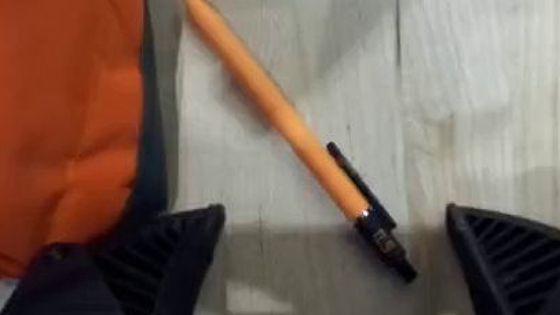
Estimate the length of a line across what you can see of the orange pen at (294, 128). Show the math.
True span ~ 14.6 cm
Edges: (186, 0), (416, 271)
Span in the image = sqrt((416 - 186)**2 + (271 - 0)**2) = 355 px
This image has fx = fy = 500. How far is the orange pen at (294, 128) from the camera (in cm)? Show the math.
Depth = focal length * true span / span in the image = 500 * 14.6 / 355 = 20.6 cm
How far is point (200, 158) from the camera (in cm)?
21.0
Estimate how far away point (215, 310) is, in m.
0.209
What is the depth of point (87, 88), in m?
0.167
